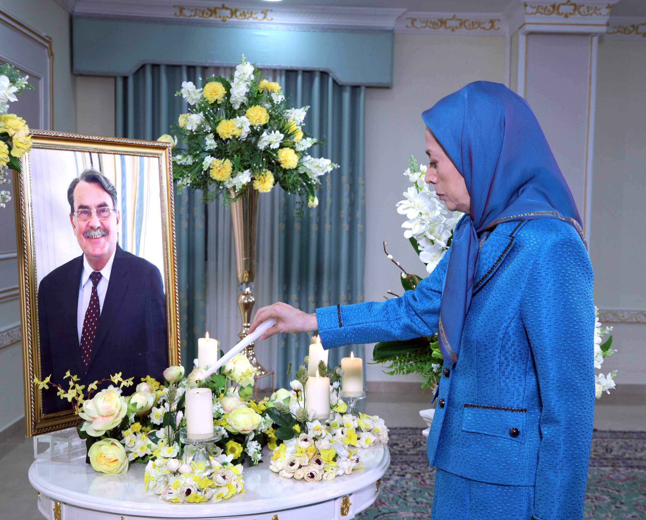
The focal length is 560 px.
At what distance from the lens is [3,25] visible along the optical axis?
3.41 m

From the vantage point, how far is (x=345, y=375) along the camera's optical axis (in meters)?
1.65

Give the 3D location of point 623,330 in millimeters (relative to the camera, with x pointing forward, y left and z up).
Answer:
(4887, -2607, -616)

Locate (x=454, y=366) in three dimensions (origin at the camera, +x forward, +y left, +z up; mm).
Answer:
(1208, -283, -227)

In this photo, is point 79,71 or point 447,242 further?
point 79,71

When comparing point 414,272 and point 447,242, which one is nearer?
point 447,242

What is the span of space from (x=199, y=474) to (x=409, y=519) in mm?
1814

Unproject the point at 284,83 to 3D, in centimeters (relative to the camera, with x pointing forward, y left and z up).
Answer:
(455, 31, 143)

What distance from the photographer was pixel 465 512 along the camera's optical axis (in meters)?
1.16

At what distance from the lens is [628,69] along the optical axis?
15.6 feet

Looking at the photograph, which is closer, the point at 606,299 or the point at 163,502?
the point at 163,502

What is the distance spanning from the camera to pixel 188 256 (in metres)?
4.57

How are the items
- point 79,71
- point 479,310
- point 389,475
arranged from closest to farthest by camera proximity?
1. point 479,310
2. point 389,475
3. point 79,71

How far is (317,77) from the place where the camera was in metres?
4.51

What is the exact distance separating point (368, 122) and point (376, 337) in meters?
3.66

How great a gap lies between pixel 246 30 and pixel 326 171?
2037mm

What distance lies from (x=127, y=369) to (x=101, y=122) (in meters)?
3.34

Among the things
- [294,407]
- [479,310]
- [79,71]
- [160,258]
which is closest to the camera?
[479,310]

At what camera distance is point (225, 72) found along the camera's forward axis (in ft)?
15.1

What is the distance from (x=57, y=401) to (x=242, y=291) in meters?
1.54

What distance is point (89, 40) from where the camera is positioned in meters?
4.38

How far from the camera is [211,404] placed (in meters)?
1.32

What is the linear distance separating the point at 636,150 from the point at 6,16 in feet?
15.8
